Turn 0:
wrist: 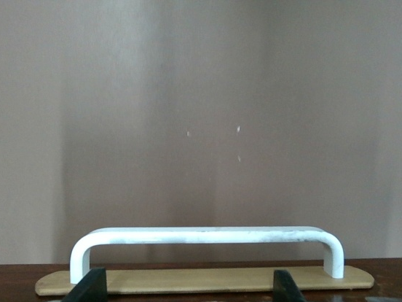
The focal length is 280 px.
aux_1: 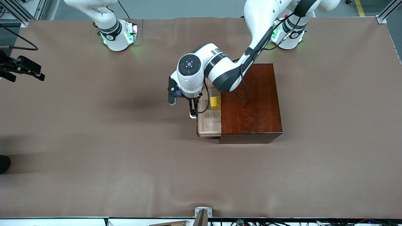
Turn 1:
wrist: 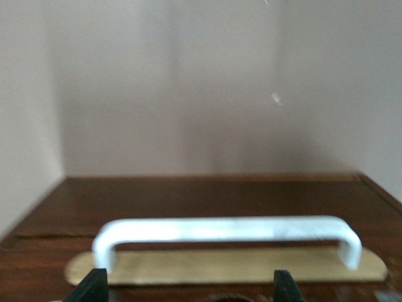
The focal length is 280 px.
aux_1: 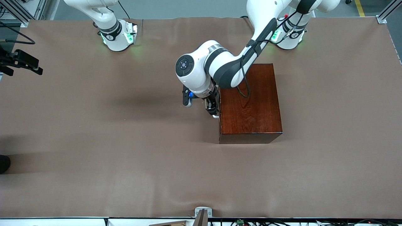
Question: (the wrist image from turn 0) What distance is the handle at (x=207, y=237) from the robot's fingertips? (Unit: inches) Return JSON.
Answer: {"value_in": 1.4}

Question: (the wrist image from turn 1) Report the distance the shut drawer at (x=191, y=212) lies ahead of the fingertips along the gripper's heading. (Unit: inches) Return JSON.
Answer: {"value_in": 3.6}

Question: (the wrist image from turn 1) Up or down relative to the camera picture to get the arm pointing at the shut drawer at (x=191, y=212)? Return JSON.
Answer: {"value": "up"}

